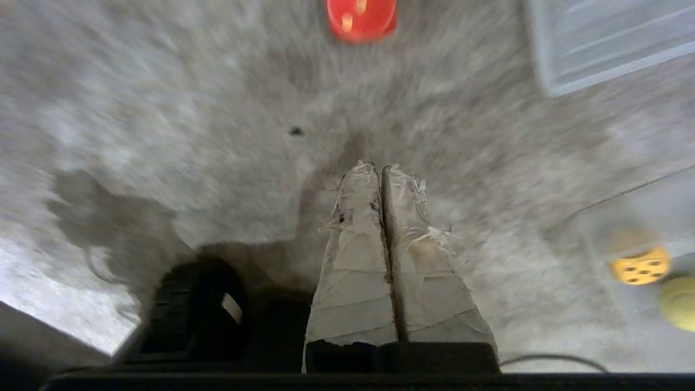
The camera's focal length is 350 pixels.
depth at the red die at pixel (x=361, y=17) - 24cm
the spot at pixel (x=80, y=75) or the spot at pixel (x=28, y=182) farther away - the spot at pixel (x=28, y=182)
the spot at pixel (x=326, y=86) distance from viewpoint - 32cm
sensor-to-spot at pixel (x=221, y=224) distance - 46cm
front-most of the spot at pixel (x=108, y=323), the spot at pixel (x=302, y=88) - the spot at pixel (x=302, y=88)
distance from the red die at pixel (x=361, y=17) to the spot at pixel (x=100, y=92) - 29cm
